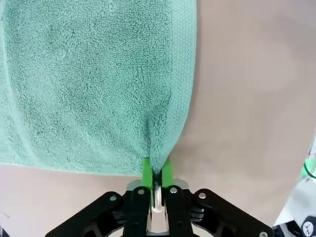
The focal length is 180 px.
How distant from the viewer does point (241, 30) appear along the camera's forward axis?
110 millimetres

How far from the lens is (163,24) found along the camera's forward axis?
0.359 feet

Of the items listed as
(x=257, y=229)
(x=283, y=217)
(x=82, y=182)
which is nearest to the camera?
(x=257, y=229)

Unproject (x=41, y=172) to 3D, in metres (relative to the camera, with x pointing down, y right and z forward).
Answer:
(0.060, -0.134, 0.172)

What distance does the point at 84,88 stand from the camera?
13.0cm

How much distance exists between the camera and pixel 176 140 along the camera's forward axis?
13.8cm

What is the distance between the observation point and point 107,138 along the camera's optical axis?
0.471 ft

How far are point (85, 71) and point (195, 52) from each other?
0.082m

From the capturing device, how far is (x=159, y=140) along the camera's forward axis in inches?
5.36

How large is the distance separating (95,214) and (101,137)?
72 mm

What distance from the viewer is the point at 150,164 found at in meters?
0.135

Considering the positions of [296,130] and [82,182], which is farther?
[82,182]

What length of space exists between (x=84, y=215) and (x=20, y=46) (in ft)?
0.476

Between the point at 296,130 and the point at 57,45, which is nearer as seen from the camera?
the point at 57,45

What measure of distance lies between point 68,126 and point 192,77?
0.362ft

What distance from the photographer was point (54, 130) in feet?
0.480

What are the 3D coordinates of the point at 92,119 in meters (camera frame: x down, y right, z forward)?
(-0.001, -0.052, 0.139)

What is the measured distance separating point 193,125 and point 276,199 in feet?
0.500

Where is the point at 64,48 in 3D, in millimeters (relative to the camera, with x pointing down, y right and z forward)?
(-56, -71, 118)

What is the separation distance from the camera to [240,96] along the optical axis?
12.9cm

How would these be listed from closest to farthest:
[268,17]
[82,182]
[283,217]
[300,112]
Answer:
[268,17], [300,112], [82,182], [283,217]

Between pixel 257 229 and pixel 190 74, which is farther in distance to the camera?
pixel 190 74

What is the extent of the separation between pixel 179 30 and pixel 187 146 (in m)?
0.092
